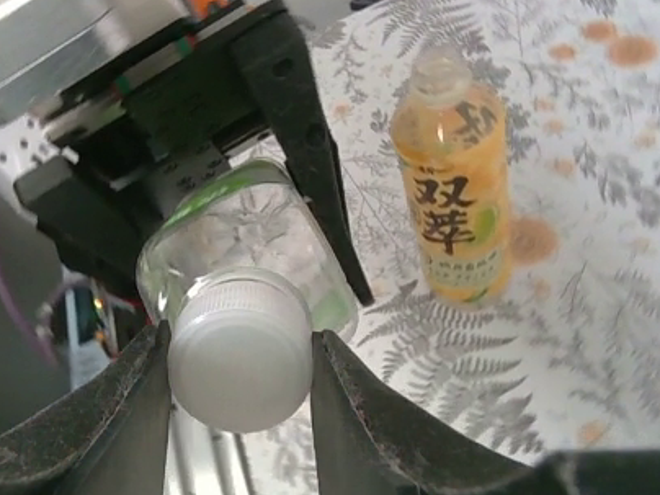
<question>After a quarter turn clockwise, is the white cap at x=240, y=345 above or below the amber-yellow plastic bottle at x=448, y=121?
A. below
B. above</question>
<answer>B</answer>
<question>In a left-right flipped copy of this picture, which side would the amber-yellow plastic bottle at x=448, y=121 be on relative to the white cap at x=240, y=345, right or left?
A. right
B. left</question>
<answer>B</answer>
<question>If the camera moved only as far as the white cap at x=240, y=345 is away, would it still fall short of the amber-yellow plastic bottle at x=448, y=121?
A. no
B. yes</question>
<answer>B</answer>
